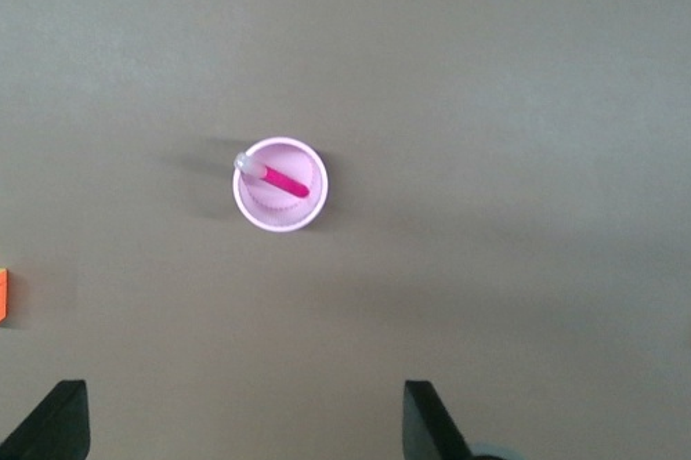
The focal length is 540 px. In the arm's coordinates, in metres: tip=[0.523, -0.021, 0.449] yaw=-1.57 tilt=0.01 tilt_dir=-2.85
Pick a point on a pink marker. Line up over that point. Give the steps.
Pink marker: pixel (246, 165)
Spot straight below the gripper: (271, 230)
Error right in the picture ≈ -0.019 m
Error up in the picture ≈ 0.075 m
Picture right, in the arm's axes = (cos(yaw), sin(yaw)) = (cos(-1.57), sin(-1.57)) = (0.001, -1.000)
Picture up, in the arm's axes = (-sin(yaw), cos(yaw)) = (1.000, 0.001)
Move = error right * picture right + error up * picture up = -0.019 * (0.001, -1.000) + 0.075 * (1.000, 0.001) = (0.075, 0.019) m
New position = tip + move = (0.523, -0.021) + (0.075, 0.019) = (0.598, -0.002) m
Length of the move = sqrt(0.075^2 + 0.019^2) = 0.077 m
Lined up already (within 0.02 m)? 0.077 >= 0.02, so no
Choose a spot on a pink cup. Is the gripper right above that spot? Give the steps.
Pink cup: pixel (278, 213)
Spot straight below the gripper: (271, 230)
Error right in the picture ≈ 0.009 m
Error up in the picture ≈ 0.022 m
Picture right, in the arm's axes = (cos(yaw), sin(yaw)) = (cos(-1.57), sin(-1.57)) = (0.001, -1.000)
Picture up, in the arm's axes = (-sin(yaw), cos(yaw)) = (1.000, 0.001)
Move = error right * picture right + error up * picture up = 0.009 * (0.001, -1.000) + 0.022 * (1.000, 0.001) = (0.022, -0.009) m
New position = tip + move = (0.523, -0.021) + (0.022, -0.009) = (0.545, -0.030) m
Length of the move = sqrt(0.022^2 + (-0.009)^2) = 0.024 m
Lined up (within 0.02 m)? 0.024 >= 0.02, so no
